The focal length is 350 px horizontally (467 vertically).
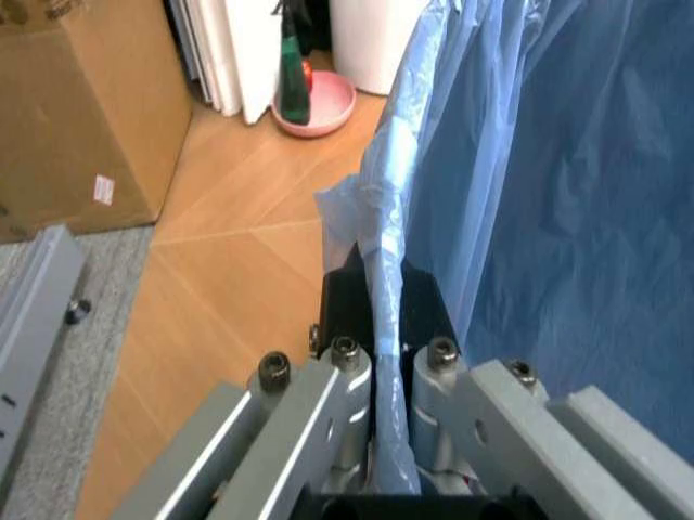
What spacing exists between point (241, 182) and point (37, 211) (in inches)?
14.54

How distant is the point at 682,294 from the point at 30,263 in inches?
28.69

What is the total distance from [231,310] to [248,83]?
43.5 centimetres

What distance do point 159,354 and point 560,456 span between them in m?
0.592

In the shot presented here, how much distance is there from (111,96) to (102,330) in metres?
0.290

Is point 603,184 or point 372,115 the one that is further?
point 372,115

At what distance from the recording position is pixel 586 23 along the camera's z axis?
157 millimetres

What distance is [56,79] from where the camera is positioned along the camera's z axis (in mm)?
522

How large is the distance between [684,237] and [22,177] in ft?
2.790

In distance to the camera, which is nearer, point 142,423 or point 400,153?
point 400,153

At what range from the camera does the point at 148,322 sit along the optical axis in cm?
58.0

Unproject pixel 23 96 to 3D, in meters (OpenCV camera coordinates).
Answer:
(-0.486, -0.187, 0.530)

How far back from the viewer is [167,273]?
632mm

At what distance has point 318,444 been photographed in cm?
7.7

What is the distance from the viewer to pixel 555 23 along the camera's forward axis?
15.6cm

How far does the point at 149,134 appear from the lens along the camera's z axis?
67.7 cm

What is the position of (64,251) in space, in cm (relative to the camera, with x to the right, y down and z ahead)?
(-45.4, -1.2, 56.5)

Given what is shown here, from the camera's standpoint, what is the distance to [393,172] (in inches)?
4.12

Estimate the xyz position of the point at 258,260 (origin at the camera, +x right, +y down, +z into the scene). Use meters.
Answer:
(-0.156, -0.001, 0.640)

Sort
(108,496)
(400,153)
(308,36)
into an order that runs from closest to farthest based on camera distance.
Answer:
(400,153)
(108,496)
(308,36)

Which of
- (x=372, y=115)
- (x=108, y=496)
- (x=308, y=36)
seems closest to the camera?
(x=108, y=496)

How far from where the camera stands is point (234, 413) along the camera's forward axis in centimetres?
7.9

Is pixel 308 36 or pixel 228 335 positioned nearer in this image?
pixel 228 335
